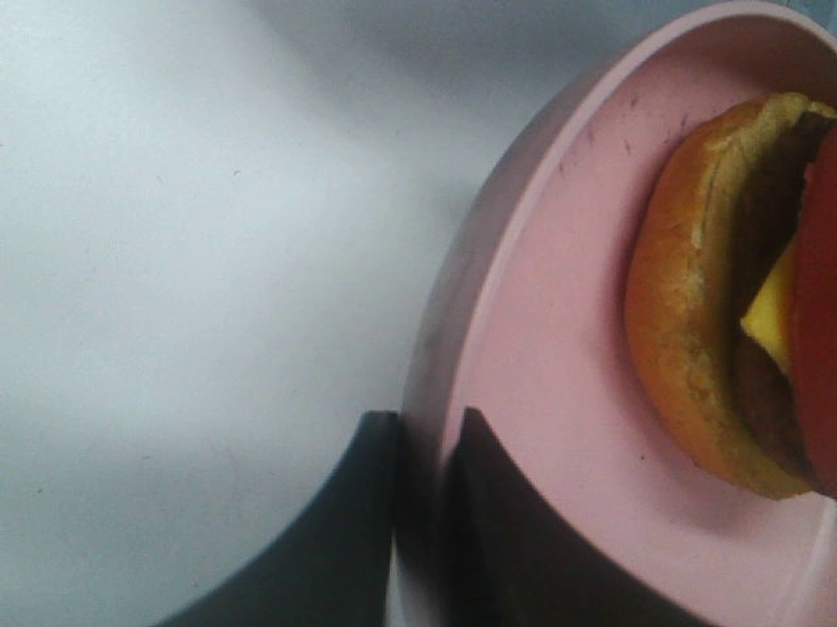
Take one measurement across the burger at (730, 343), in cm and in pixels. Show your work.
True size ≈ 9.1 cm
Edges: (730, 109), (730, 482)
Size in the image = 482 - 109 = 373 px
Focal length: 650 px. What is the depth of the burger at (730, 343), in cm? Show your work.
Depth = focal length × true size / size in the image = 650 × 9.1 / 373 = 15.9 cm
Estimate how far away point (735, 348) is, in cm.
15.2
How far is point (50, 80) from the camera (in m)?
0.200
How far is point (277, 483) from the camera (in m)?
0.249
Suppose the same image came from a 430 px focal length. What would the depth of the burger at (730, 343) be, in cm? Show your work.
Depth = focal length × true size / size in the image = 430 × 9.1 / 373 = 10.5 cm
